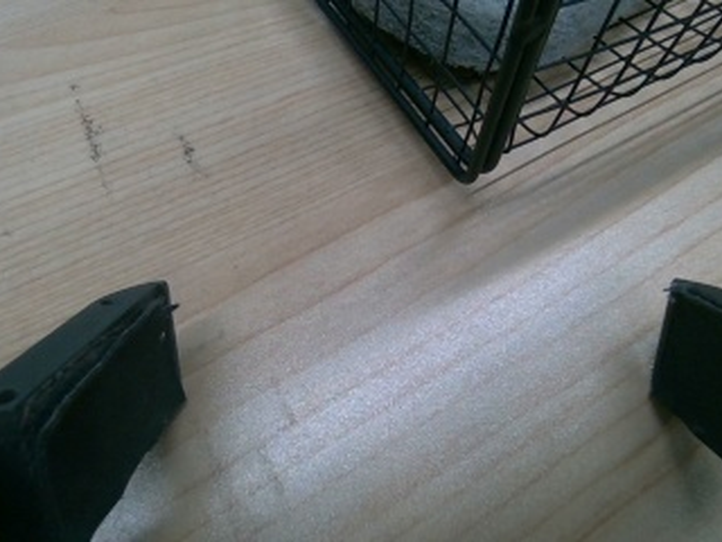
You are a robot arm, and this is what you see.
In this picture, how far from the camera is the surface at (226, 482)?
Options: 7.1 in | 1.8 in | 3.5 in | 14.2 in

3.5 in

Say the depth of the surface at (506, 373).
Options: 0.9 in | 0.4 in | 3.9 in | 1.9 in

3.9 in

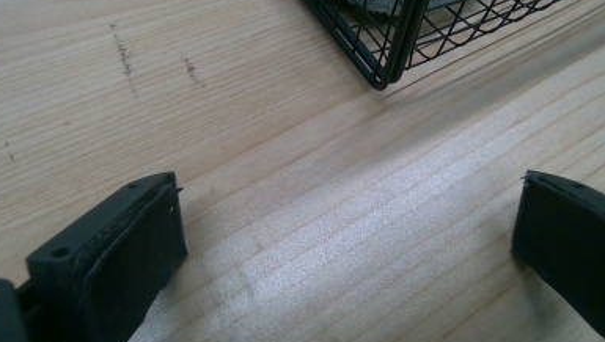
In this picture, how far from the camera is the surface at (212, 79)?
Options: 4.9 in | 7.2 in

4.9 in

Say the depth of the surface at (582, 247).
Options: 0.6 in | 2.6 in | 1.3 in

2.6 in

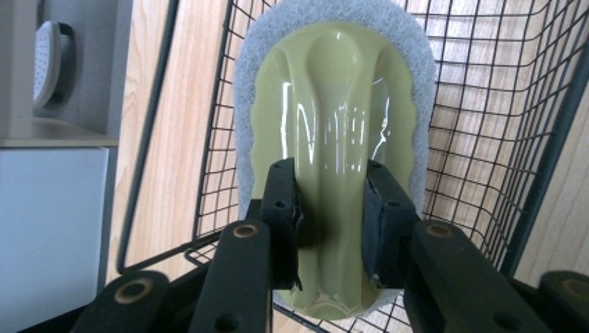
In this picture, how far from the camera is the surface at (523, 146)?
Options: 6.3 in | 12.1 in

6.3 in

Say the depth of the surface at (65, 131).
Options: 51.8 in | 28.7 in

51.8 in

